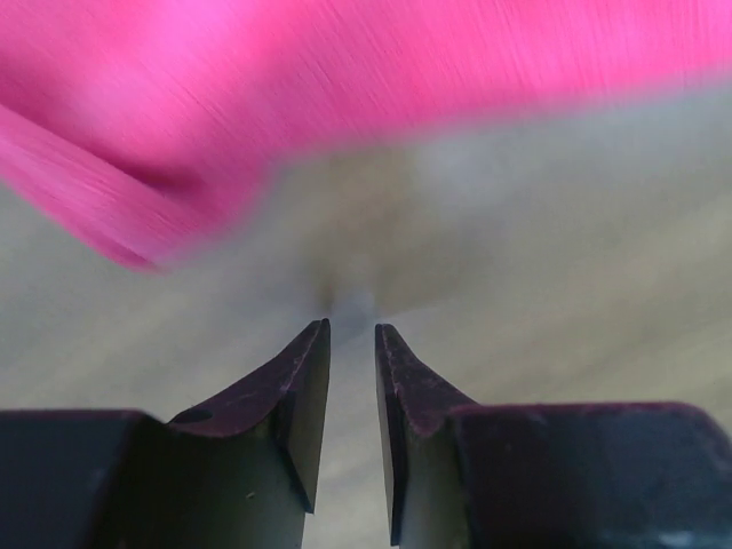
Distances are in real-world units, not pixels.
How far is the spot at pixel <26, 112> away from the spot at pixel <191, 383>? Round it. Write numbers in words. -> eleven centimetres
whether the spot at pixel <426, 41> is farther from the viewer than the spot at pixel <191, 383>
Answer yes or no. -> no
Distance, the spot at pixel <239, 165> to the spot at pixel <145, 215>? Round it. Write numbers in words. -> three centimetres
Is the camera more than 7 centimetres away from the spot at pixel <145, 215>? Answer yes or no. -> yes
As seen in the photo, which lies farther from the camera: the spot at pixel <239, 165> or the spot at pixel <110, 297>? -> the spot at pixel <110, 297>
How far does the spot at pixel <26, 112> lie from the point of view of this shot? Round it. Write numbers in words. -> twelve centimetres
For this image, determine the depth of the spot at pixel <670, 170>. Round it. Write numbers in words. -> thirteen centimetres
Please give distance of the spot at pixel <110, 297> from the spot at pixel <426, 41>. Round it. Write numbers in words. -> thirteen centimetres
